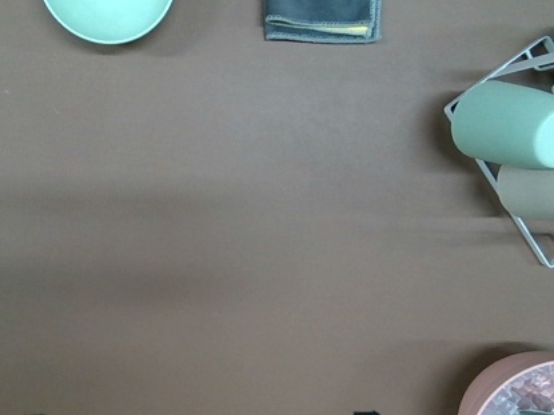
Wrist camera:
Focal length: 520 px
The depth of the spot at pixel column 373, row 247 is 60.7 cm.
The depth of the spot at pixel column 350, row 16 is 56.2 cm.
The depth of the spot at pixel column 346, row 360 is 62.0 cm.
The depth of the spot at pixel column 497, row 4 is 58.7 cm.
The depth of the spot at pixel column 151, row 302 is 59.0 cm.
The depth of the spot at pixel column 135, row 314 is 59.0 cm.
